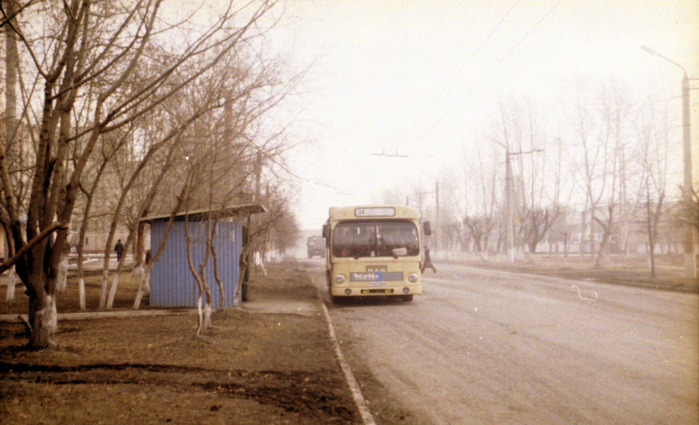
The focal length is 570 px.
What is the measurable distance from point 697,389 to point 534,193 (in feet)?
146

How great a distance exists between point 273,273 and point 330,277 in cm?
1593

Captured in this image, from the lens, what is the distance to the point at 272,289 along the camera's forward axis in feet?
70.7

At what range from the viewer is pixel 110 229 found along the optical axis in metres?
13.7

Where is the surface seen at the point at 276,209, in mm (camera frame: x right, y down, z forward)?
(-1746, -68, 13547)

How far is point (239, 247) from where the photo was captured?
1501 cm

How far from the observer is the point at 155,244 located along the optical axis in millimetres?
14242

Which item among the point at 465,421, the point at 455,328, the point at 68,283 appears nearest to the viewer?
the point at 465,421

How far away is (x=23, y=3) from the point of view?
773 centimetres

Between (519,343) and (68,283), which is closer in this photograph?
(519,343)

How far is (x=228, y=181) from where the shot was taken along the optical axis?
1153cm

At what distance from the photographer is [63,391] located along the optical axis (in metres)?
5.44

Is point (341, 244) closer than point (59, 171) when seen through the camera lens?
No

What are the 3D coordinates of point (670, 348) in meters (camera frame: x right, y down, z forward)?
(4.65, 1.98, 8.22)

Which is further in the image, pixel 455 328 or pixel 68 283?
pixel 68 283

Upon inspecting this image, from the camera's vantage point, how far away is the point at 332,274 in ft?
52.6

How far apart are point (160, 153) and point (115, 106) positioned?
2426mm

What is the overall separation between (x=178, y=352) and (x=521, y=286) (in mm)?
15955

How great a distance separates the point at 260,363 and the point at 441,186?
62.3 metres

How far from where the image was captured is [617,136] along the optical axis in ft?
134

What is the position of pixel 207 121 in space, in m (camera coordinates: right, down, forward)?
(-2.49, -1.61, 9.98)

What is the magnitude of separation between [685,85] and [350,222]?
1435cm

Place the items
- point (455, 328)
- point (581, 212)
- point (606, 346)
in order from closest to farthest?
point (606, 346), point (455, 328), point (581, 212)
